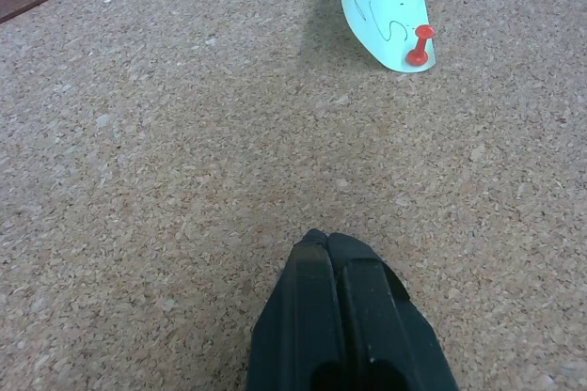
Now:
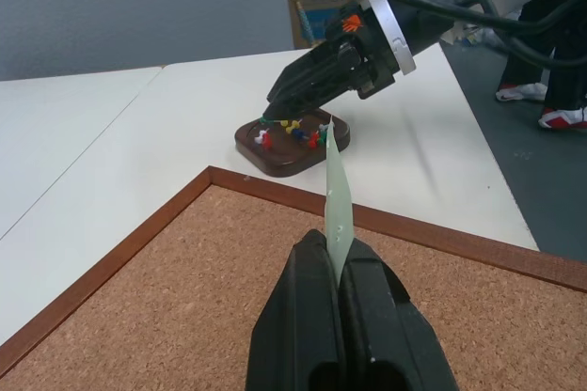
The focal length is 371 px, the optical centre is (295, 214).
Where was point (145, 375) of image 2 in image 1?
[239, 5]
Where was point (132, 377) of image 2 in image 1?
[224, 4]
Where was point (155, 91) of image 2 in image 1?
out of view
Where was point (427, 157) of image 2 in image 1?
out of view
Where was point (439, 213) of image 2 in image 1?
out of view
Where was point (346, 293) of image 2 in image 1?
on the gripper
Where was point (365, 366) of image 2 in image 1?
on the gripper
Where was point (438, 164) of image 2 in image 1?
out of view
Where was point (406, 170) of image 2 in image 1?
out of view
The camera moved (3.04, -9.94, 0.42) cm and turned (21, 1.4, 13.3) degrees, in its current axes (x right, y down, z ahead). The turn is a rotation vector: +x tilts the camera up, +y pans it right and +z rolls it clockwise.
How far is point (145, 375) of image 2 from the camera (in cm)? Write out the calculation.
Same point in image 1: (239, 5)
Lens distortion: small
With the camera's turn undone = (239, 5) rotated by (-21, -1.4, -13.3) degrees = (210, 174)
Shift in y = 174 - 375 = -201 px
Pixels from centre = 174 - 214 = -40 px
Depth = (focal length * move down - pixels from centre * move ahead) / shift = (371 * (-9.94) - (-40) * 0.42) / (-201) = (-3687.74 - (-16.8)) / (-201) = -3670.94 / (-201) = 18.3 cm
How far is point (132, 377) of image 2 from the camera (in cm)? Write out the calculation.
Same point in image 1: (224, 4)
Lens distortion: small
With the camera's turn undone = (224, 4) rotated by (-21, -1.4, -13.3) degrees = (196, 176)
Shift in y = 176 - 377 = -201 px
Pixels from centre = 176 - 214 = -38 px
Depth = (focal length * move down - pixels from centre * move ahead) / shift = (371 * (-9.94) - (-38) * 0.42) / (-201) = (-3687.74 - (-15.96)) / (-201) = -3671.78 / (-201) = 18.3 cm
